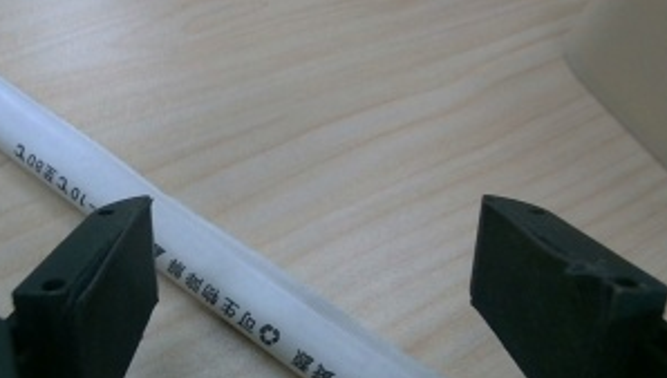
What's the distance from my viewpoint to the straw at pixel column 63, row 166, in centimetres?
12.9
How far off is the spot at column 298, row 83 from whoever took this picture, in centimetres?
17.2
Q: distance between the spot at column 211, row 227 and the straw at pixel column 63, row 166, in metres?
0.045
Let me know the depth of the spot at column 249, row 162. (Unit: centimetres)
15.1
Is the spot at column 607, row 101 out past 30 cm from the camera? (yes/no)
No.
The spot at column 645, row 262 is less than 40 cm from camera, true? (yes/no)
Yes.
